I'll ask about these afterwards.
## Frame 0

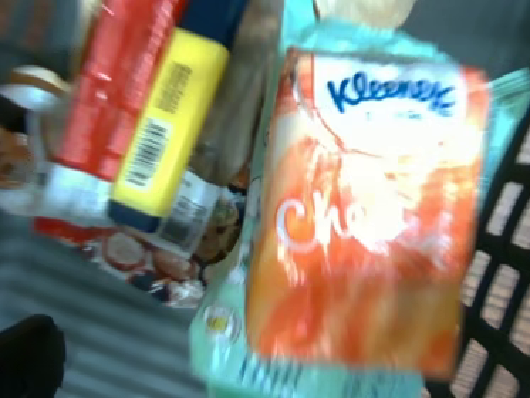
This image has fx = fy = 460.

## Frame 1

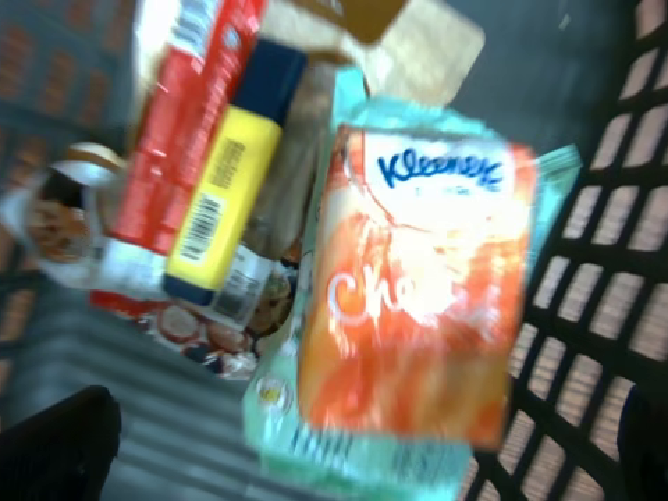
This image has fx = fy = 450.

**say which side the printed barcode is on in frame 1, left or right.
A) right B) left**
B)

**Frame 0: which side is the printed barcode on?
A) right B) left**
B)

